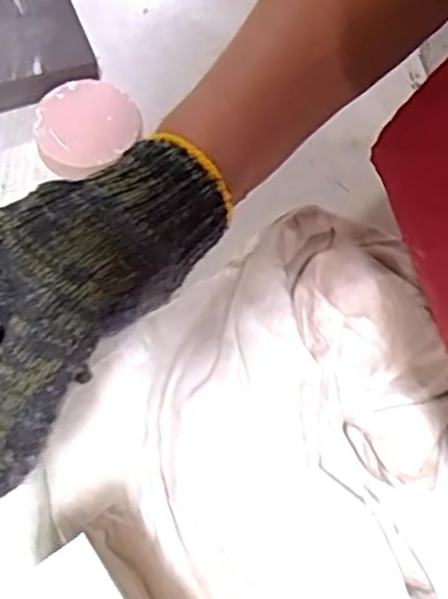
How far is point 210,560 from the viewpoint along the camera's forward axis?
0.353 metres

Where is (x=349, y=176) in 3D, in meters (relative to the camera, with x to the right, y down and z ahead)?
(0.077, -0.075, 0.461)

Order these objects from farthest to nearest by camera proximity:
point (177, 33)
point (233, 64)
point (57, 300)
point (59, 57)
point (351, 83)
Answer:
1. point (177, 33)
2. point (59, 57)
3. point (351, 83)
4. point (233, 64)
5. point (57, 300)

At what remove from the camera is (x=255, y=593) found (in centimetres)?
35.3

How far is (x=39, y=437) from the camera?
251 mm

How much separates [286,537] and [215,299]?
11.5cm

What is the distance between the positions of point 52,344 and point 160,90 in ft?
0.922

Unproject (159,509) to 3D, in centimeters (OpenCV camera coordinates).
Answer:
(-2.9, 9.5, 35.5)

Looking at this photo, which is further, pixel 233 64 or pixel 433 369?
pixel 433 369

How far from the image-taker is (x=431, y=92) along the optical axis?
0.221 meters

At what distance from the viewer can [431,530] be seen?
38.9 cm

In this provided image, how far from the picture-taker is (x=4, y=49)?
459 millimetres

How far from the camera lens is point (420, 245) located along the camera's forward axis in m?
0.254

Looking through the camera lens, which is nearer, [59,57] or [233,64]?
[233,64]

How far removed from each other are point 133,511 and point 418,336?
0.517 ft

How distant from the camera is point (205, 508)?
35.1cm

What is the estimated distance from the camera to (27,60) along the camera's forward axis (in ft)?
1.498

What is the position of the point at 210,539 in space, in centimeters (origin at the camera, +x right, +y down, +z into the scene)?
(-0.6, 10.8, 35.3)

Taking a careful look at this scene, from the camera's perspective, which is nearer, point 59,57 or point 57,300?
point 57,300

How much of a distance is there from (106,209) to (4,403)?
7.0cm

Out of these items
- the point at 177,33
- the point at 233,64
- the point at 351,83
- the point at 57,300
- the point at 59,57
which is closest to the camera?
the point at 57,300

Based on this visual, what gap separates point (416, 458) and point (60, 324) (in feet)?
0.645
